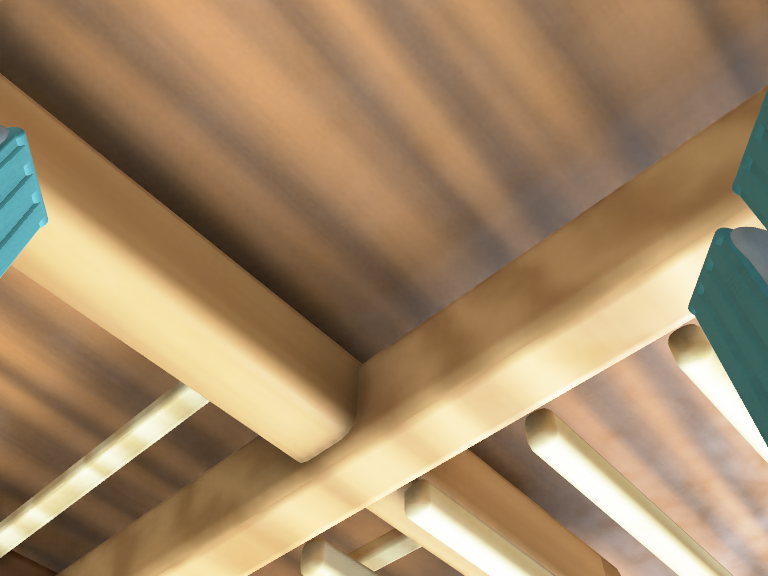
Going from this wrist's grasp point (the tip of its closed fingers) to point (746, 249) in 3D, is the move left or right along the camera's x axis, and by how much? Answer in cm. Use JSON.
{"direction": "right", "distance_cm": 6.2}

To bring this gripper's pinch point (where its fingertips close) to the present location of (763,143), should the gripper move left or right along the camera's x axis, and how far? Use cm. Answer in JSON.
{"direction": "right", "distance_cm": 6.1}

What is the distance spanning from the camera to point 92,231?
23.8 centimetres

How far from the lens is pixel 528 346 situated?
0.25 m

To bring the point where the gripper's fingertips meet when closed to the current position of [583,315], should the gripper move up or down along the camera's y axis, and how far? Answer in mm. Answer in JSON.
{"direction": "down", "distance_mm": 26}

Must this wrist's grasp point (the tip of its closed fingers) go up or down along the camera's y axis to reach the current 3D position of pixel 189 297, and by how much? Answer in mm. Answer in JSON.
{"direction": "down", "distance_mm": 20}

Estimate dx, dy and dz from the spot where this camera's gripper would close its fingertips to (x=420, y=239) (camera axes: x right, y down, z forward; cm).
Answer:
(1.6, -0.4, 18.4)

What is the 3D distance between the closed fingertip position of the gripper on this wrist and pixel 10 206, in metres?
0.06

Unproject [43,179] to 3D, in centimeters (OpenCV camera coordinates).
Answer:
(-10.7, -3.4, 23.2)

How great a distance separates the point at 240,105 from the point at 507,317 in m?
0.13

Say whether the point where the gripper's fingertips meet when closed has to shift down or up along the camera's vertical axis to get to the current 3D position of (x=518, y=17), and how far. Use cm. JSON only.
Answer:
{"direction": "up", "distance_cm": 7.8}

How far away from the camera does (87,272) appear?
243mm

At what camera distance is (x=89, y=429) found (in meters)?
0.39

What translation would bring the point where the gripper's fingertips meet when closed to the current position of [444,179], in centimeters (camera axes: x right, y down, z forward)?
(2.5, -2.7, 16.7)

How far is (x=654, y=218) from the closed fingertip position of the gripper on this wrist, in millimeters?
140

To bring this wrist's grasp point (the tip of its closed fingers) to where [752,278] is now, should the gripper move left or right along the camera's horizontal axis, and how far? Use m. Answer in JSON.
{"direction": "right", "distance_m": 0.060}

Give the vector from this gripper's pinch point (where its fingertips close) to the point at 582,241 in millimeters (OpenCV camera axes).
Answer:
(70, 1, 129)

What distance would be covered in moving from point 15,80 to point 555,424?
0.785 ft

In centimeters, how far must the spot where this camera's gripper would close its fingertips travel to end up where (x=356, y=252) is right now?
18.9

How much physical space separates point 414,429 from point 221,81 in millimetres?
148
